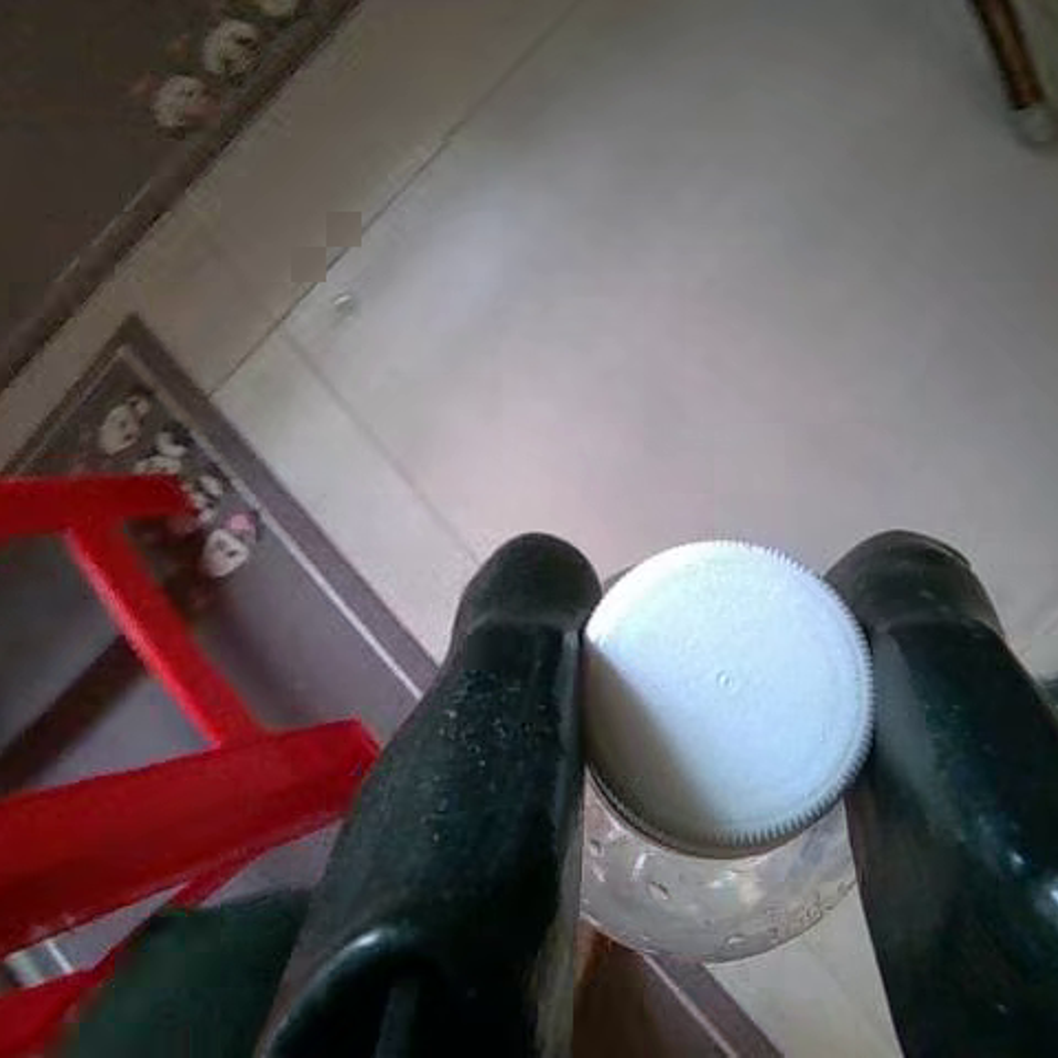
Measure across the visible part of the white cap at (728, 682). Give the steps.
Physical span ≈ 2.7 cm
Opposite edges: (728, 543), (728, 854)
Span in the image = 854 − 543 = 311 px
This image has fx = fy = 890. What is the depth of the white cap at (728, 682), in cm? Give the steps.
Depth = focal length × physical span / span in the image = 890 × 2.7 / 311 = 7.7 cm
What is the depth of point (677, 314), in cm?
69.3
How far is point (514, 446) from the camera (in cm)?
72.2
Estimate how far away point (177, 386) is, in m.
0.800
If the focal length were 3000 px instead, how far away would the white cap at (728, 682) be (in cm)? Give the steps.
Depth = focal length × physical span / span in the image = 3000 × 2.7 / 311 = 26.0 cm
